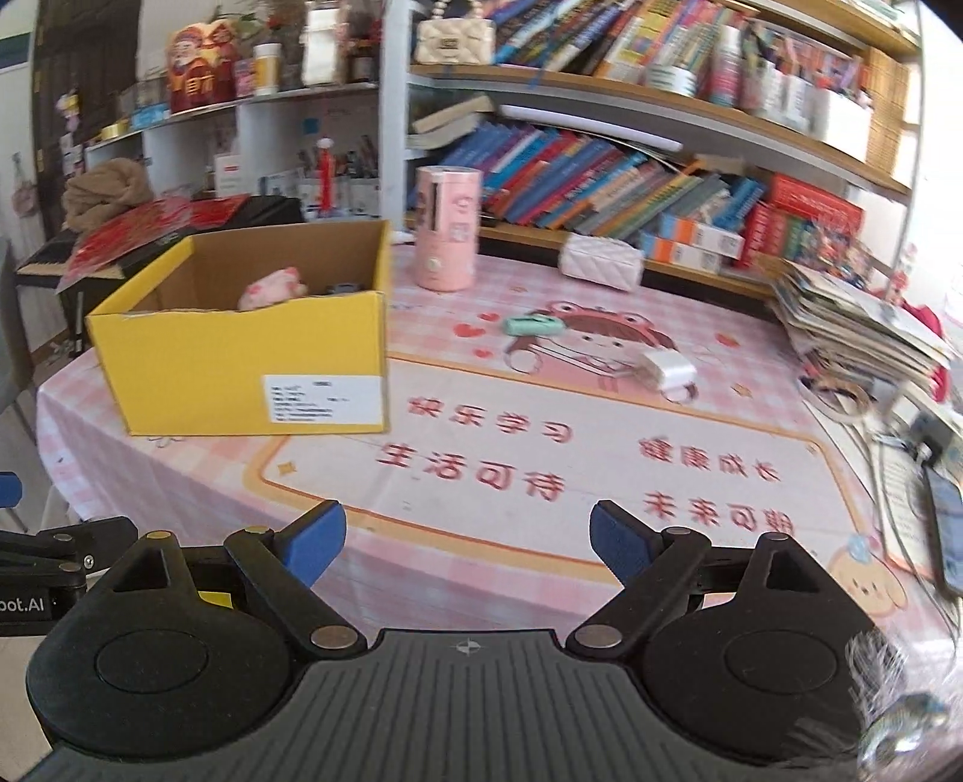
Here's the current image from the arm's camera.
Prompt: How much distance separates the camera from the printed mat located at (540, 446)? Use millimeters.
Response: about 347 mm

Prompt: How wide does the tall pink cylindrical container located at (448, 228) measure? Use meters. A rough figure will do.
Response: about 0.08 m

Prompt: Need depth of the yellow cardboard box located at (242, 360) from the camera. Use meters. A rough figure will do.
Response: about 0.29 m

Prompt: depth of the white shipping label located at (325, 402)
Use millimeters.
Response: about 323 mm

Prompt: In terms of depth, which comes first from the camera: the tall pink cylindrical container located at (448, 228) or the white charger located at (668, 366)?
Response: the white charger

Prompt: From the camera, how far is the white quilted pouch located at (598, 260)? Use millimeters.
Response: about 622 mm

